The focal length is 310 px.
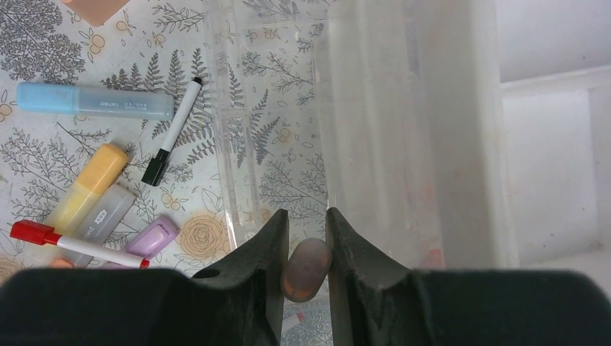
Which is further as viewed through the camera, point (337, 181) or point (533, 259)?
point (337, 181)

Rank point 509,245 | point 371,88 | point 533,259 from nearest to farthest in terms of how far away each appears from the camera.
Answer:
point 509,245
point 533,259
point 371,88

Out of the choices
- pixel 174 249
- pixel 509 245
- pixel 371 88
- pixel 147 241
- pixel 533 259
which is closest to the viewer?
pixel 509 245

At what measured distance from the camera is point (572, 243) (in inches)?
4.56

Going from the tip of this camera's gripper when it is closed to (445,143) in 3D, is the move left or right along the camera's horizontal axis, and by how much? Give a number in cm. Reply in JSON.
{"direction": "right", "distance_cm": 4.4}

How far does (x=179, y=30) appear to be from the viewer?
0.281 metres

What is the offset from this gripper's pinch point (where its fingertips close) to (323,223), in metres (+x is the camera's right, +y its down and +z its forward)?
(0.015, 0.028, 0.159)

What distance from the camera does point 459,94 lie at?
89 millimetres

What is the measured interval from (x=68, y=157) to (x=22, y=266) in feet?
0.337

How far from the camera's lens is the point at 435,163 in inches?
4.05

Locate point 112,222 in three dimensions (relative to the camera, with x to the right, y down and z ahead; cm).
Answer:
(-17.1, 4.0, 26.8)

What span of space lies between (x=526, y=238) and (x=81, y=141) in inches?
12.84

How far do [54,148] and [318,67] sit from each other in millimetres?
247

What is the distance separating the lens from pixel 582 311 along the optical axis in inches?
1.19

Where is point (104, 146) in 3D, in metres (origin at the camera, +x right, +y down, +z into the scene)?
(-0.171, -0.025, 0.260)

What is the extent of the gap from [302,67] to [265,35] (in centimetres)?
4.5

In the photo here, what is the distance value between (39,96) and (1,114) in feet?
0.151

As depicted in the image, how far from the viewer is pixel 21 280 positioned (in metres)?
0.033

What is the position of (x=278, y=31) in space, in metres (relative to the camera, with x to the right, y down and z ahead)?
(-0.028, -0.138, 0.294)

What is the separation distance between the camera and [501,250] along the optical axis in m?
0.086

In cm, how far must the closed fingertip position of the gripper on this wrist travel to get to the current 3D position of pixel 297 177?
15.4

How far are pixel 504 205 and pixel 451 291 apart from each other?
66 mm

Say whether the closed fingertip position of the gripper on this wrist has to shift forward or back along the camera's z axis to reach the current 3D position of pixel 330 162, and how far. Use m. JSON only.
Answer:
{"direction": "forward", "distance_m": 0.158}

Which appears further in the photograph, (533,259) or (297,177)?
(297,177)

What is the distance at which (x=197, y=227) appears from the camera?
0.952 feet

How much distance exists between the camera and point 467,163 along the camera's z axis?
0.090 metres

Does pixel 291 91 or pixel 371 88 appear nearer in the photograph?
pixel 371 88
